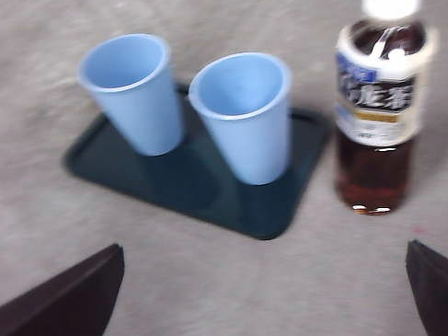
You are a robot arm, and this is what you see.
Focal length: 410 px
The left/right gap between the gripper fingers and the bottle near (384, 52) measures 70 mm to the right.
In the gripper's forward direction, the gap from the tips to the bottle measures 146 mm.
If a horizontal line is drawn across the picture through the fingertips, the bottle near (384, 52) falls above it.
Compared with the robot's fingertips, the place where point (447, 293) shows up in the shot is lower.
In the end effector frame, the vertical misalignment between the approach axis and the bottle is 41 mm up.
